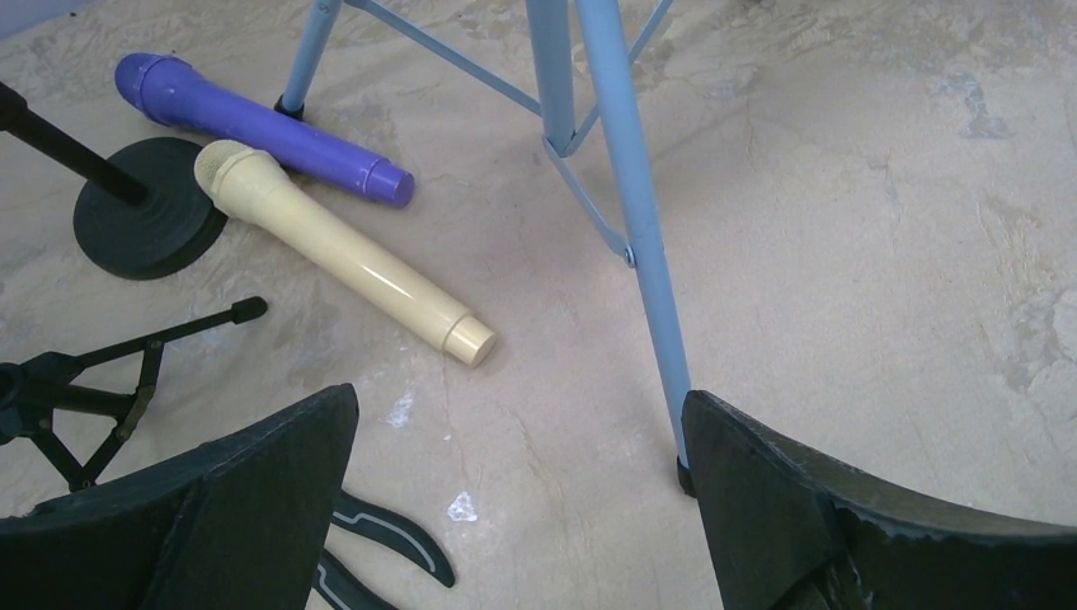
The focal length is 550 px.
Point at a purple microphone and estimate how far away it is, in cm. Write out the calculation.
Pixel: (167, 89)
Endpoints: (118, 66), (405, 205)
Span in the image = sqrt((405 - 118)**2 + (205 - 66)**2) = 319 px
True span ~ 23.1 cm
Depth = focal length * true span / span in the image = 550 * 23.1 / 319 = 39.8 cm
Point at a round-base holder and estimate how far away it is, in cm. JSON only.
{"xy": [147, 238], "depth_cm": 37.4}
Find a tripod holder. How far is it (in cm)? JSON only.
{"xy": [38, 390], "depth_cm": 27.1}
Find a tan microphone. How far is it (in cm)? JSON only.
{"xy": [248, 187], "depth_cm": 35.2}
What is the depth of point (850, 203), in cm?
35.5
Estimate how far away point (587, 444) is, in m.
0.32
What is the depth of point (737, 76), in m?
0.39
